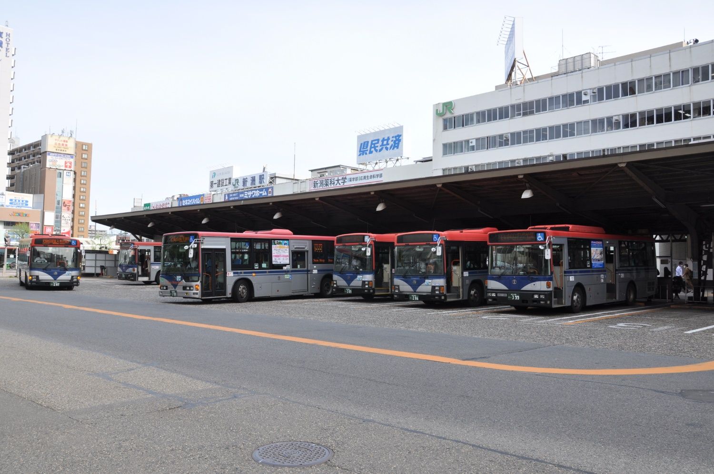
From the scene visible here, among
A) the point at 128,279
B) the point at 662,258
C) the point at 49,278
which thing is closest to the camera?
the point at 49,278

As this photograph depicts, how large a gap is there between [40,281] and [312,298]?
48.3 ft

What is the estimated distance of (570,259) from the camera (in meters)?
19.7

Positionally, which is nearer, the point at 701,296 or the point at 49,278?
the point at 701,296

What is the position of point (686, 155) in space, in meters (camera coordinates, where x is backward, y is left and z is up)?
(-18.16, -10.38, 2.56)

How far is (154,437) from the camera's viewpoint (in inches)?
206

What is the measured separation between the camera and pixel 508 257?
64.9ft

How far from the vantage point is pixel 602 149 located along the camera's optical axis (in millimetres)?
48281

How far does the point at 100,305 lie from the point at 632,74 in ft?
144

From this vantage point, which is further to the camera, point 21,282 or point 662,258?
point 662,258

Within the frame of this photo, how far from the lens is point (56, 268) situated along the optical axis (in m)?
30.6

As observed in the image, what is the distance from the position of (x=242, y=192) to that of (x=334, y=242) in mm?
49724

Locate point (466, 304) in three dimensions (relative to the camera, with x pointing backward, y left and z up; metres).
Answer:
(-22.94, -4.37, -2.68)

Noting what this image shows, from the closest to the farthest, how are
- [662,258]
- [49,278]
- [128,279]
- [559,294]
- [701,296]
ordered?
[559,294]
[701,296]
[49,278]
[128,279]
[662,258]

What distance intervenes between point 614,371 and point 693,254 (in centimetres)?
1875

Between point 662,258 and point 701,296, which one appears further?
point 662,258

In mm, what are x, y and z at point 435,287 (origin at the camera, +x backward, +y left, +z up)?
(-21406, -2928, -1867)

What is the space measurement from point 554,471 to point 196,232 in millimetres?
19777

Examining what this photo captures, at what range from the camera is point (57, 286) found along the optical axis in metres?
30.7

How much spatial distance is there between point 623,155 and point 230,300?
1655cm

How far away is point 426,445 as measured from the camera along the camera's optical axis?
5.03 m

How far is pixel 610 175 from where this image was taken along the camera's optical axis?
21953 millimetres

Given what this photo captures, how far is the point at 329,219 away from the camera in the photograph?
36.8 meters
